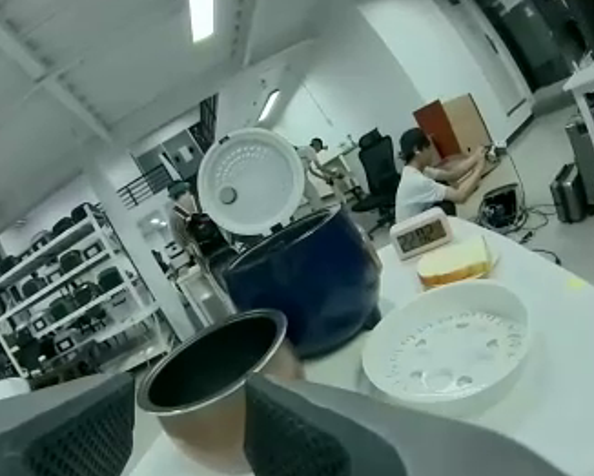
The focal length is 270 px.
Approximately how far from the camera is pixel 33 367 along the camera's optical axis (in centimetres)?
191.5

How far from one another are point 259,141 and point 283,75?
4.82 metres

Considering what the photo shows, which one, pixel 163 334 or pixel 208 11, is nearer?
pixel 208 11

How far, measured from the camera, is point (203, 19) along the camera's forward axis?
66.40 inches

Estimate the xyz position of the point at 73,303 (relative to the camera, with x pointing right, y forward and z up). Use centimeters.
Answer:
(-250.2, 240.7, -80.3)

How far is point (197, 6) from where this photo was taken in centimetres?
152.7

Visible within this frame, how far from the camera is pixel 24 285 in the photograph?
222.7cm

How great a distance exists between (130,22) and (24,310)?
11.808 ft

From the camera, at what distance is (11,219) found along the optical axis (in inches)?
92.97

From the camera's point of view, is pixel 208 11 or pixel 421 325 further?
pixel 208 11

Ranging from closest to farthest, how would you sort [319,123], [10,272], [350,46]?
1. [10,272]
2. [350,46]
3. [319,123]

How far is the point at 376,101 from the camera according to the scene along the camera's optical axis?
11.818ft

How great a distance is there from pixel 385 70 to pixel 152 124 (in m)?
2.96

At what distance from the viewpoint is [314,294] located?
444 millimetres

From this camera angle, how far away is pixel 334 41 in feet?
11.26

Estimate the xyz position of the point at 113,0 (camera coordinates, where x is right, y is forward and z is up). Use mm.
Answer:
(-1153, 1320, 1789)

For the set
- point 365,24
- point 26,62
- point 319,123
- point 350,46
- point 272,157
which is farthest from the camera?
point 319,123

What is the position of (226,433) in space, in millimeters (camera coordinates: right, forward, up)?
(-60, 255, -211)

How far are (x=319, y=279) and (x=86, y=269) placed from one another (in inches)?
121.98

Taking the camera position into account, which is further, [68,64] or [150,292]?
[150,292]

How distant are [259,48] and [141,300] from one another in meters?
3.62

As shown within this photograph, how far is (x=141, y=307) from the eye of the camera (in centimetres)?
251.4

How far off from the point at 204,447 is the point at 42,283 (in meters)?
3.62
